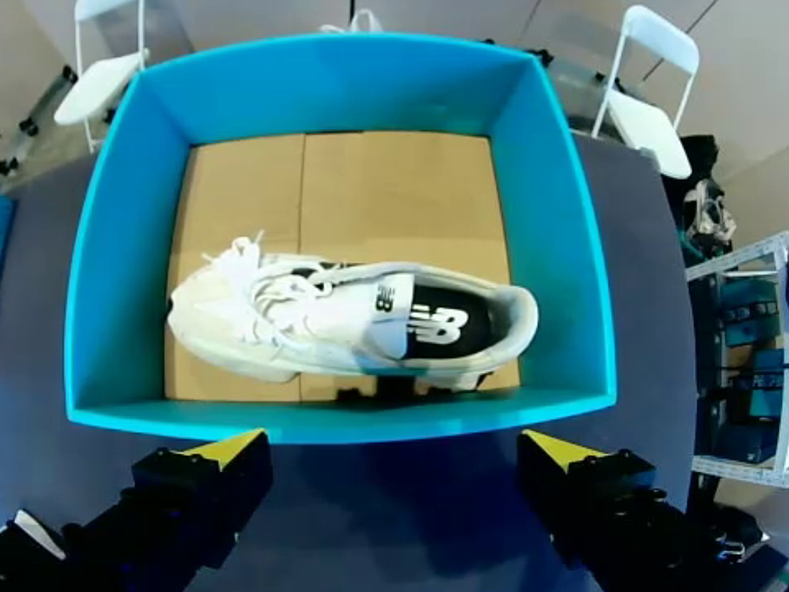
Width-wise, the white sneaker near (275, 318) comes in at 7.1 centimetres.
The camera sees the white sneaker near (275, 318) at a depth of 22.4 centimetres.
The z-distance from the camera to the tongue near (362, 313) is 21.1 centimetres.
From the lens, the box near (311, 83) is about 26.6 centimetres away.
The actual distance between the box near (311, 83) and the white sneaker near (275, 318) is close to 22.1 centimetres.
